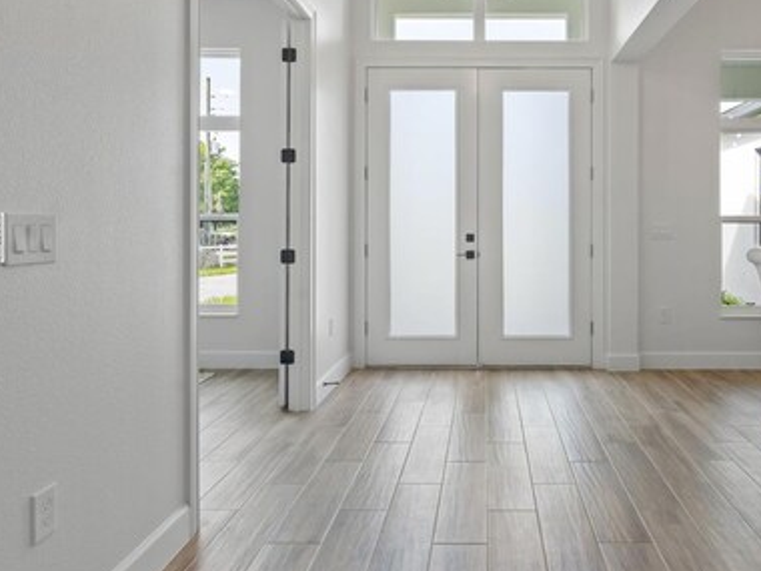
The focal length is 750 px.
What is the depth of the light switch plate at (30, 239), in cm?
170.1
